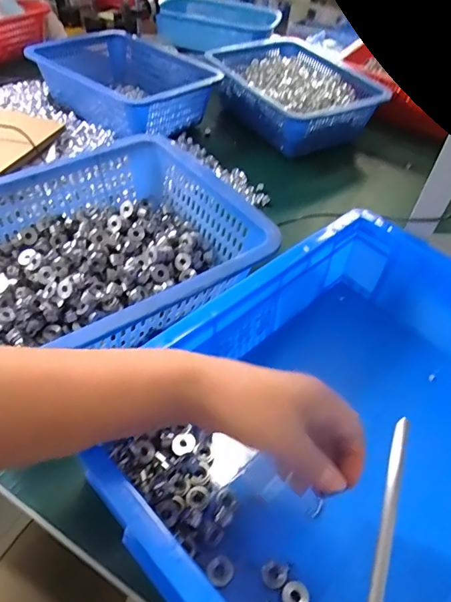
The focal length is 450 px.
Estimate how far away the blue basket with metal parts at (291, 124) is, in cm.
86.0
